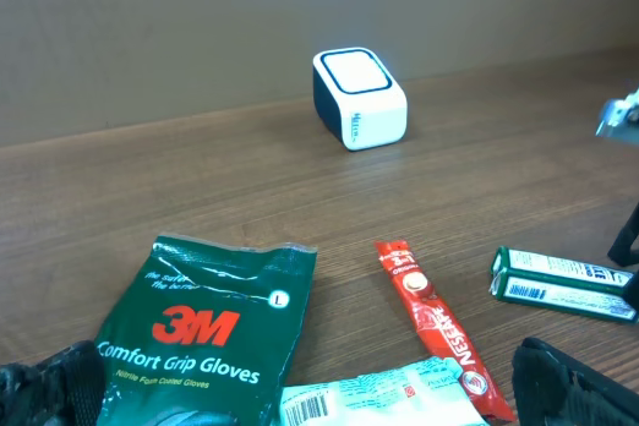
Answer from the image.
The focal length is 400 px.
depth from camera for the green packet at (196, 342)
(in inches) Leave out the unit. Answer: 9.9
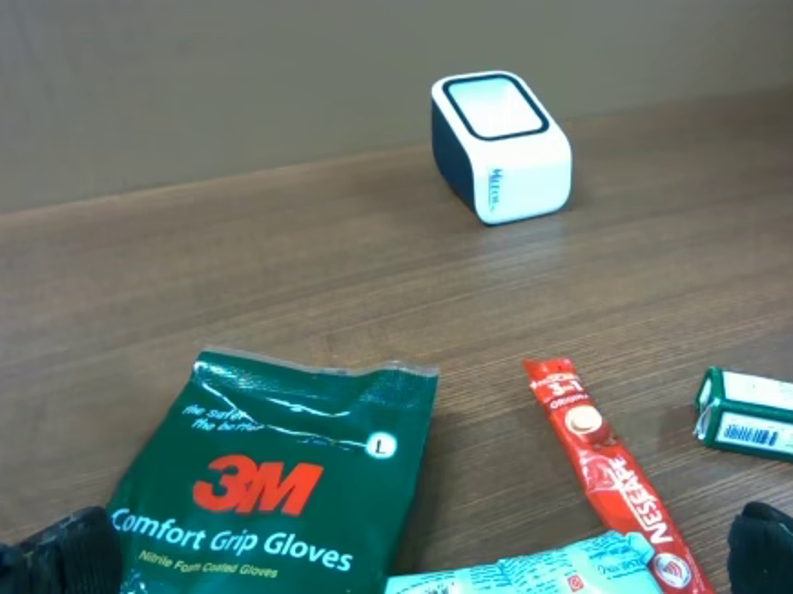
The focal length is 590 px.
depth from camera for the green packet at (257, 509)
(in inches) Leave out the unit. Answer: 10.0
